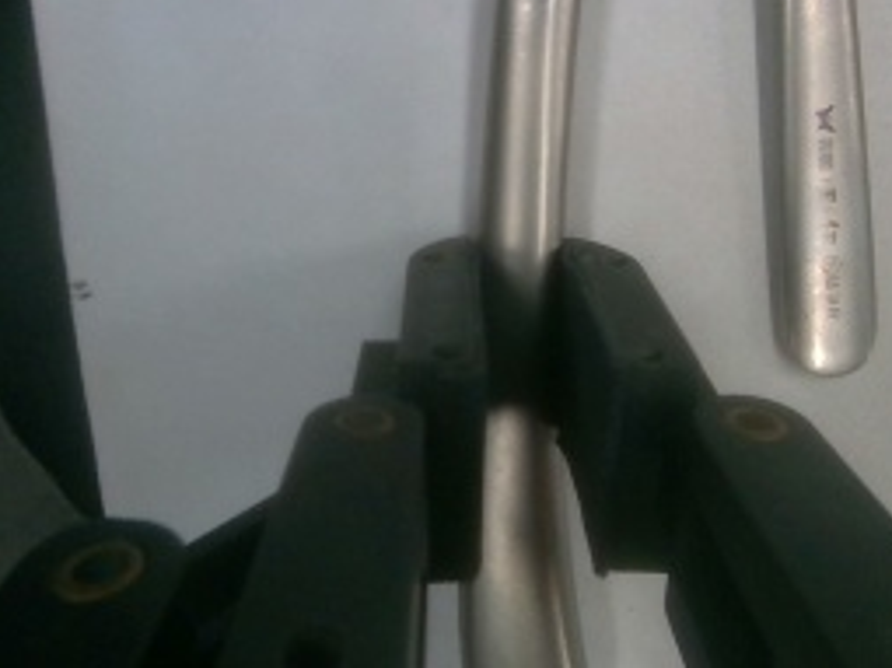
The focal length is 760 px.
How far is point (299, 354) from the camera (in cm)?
11.3
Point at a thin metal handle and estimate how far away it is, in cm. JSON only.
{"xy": [823, 152], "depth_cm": 10.9}
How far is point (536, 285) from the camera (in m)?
0.090
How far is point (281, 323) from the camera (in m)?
0.113
